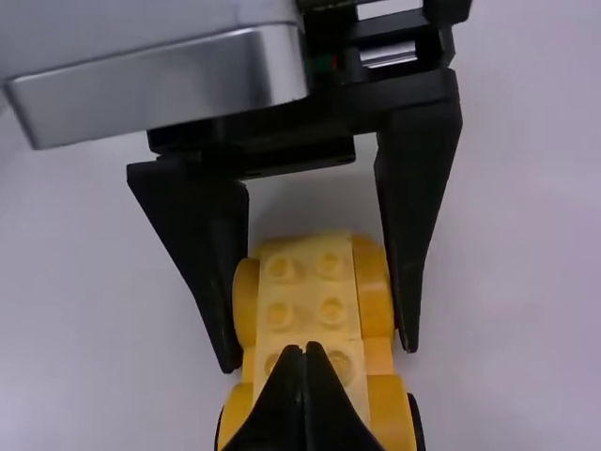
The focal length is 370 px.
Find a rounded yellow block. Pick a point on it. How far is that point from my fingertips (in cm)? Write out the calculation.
Where the fingertips would meet: at (304, 365), depth ~ 9.5 cm
Rounded yellow block: at (245, 288), depth ~ 12.5 cm
Forward = object depth - fingertip depth = 12.5 - 9.5 = 3.0 cm
Right of the fingertips ~ -2.0 cm
Down from the fingertips ~ -1.5 cm
Straight-line distance = sqrt(forward**2 + right**2 + down**2) = sqrt(3.0**2 + (-2.0)**2 + (-1.5)**2) = 3.9 cm
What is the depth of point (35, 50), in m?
0.066
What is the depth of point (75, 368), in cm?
15.0
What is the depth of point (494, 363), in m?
0.134
